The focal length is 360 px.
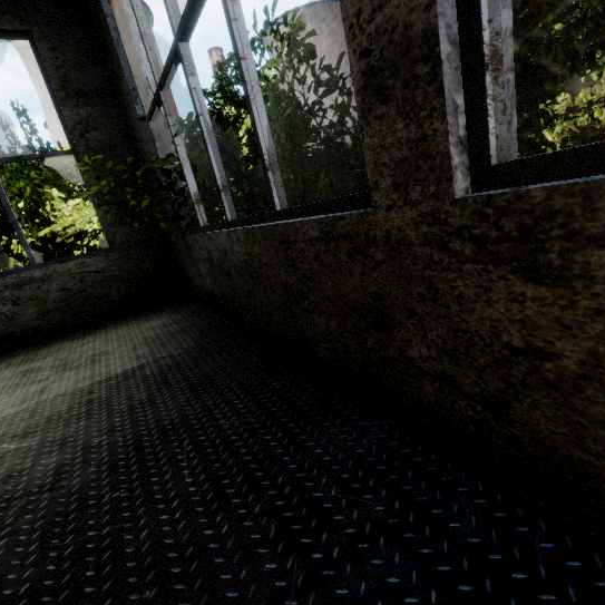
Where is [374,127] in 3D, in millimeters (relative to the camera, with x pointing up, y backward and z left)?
(553, -1138, -231)

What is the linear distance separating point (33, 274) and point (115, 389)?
3.04 metres

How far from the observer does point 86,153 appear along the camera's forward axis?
4.80 meters

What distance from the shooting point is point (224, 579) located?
105 centimetres

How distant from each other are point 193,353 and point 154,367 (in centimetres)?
32

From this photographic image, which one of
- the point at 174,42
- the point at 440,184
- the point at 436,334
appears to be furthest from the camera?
the point at 174,42

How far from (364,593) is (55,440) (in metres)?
2.02

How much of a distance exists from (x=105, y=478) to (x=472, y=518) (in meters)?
1.56

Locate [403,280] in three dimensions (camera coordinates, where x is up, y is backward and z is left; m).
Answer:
(0.08, -1.24, -0.36)

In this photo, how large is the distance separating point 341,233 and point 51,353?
13.4 feet

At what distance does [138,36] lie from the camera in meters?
4.07

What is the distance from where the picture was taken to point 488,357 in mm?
1034

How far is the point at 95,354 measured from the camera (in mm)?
3672

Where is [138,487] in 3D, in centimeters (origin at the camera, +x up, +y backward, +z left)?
(-80, -154, 70)

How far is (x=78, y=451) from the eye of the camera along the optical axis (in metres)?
1.94

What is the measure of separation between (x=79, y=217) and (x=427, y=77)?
8.31 meters

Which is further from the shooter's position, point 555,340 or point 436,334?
point 436,334

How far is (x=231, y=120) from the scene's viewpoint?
1400 centimetres

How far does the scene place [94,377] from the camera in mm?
3036

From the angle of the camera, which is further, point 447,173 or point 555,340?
point 447,173

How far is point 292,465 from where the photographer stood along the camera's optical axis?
145cm

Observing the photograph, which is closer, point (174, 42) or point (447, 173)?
point (447, 173)

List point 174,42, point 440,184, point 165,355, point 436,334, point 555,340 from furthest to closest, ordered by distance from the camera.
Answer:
point 165,355
point 174,42
point 436,334
point 440,184
point 555,340
